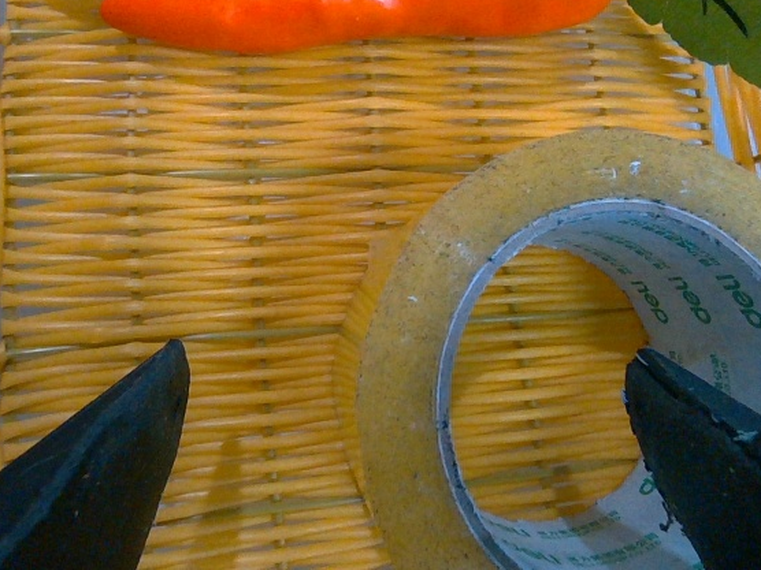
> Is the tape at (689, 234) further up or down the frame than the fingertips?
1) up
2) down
1)
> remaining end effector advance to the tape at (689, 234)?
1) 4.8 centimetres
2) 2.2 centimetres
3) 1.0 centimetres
2)
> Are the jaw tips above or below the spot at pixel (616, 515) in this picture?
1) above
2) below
1)
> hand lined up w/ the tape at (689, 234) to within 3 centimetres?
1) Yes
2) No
2)
